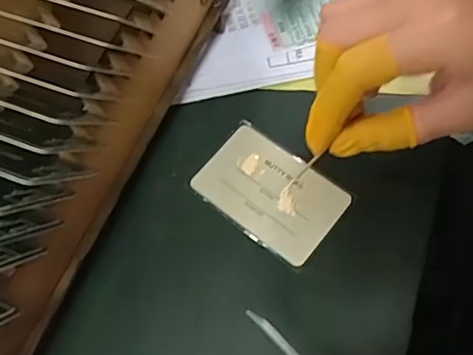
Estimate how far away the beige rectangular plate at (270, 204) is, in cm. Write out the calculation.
Opposite edges: (213, 155), (325, 238)
True size ≈ 8.4 cm
Apparent size = √((325 − 213)² + (238 − 155)²) = 139 px
Focal length ≈ 510 px
Depth = focal length × true size ÷ apparent size = 510 × 8.4 ÷ 139 = 30.8 cm
